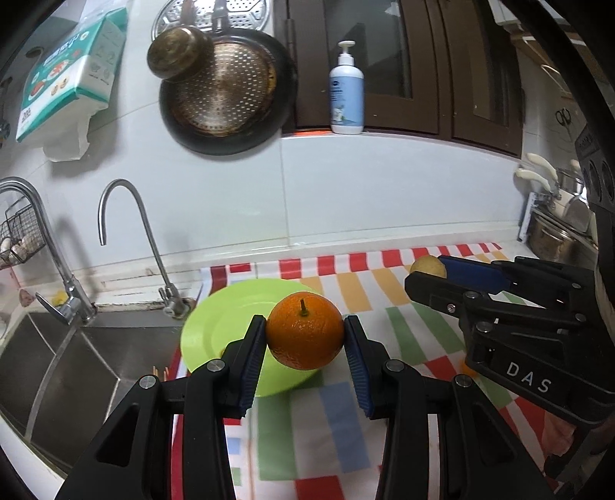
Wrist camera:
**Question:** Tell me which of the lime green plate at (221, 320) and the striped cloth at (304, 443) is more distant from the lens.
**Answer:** the lime green plate

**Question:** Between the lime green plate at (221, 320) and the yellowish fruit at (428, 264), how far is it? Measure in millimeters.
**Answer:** 302 millimeters

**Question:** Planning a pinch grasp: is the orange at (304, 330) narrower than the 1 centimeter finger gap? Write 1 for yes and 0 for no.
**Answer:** 0

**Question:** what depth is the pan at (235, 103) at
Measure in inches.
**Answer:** 10.9 inches

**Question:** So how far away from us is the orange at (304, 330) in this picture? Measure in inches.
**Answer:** 3.7 inches

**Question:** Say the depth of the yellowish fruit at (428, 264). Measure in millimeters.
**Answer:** 137 millimeters

